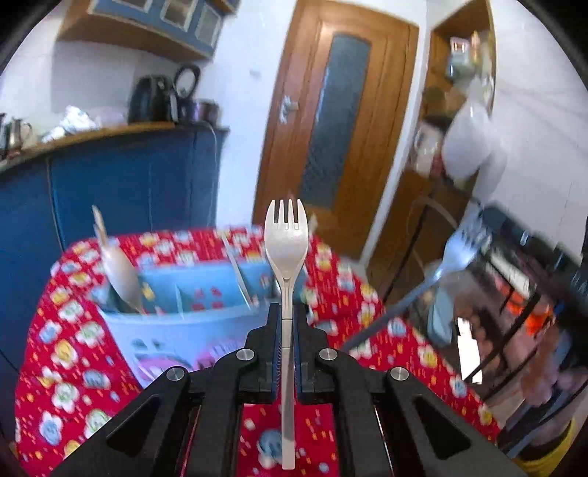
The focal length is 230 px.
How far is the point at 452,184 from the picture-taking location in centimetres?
62.2

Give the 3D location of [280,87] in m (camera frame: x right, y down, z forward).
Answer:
(-0.052, -1.052, 1.175)

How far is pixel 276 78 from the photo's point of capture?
114.7cm

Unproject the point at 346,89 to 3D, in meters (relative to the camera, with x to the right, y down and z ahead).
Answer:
(0.365, -1.030, 1.143)

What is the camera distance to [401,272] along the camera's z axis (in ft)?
2.070

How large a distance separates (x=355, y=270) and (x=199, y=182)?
124.0 cm

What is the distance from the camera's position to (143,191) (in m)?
0.772

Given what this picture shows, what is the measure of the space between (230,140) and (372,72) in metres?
1.070

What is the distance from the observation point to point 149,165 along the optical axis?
75.7cm

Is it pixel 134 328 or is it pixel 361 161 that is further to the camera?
pixel 361 161

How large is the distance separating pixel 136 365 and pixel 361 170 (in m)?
1.533

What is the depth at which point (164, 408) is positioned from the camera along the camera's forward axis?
4.8 centimetres

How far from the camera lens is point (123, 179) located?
24.75 inches

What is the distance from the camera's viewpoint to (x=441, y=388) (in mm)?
214

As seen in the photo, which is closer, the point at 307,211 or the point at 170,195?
the point at 170,195

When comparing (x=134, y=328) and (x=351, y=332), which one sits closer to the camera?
(x=134, y=328)

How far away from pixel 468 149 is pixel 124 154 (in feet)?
3.680

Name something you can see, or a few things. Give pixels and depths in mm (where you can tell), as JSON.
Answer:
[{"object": "metal fork", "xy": [434, 279]}, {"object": "box", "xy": [191, 319], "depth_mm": 146}]
